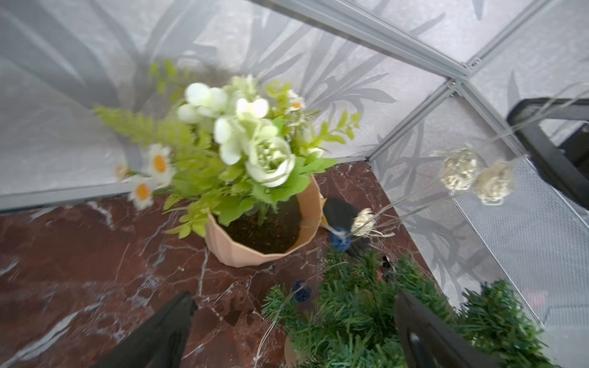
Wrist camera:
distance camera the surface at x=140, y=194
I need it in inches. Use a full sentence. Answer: The range from the camera to the surface at x=140, y=194 is 5.4 inches.
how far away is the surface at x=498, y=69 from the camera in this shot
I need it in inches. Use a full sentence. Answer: The distance from the camera to the surface at x=498, y=69 is 22.3 inches.
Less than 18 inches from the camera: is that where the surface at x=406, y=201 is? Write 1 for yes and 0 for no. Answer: 0
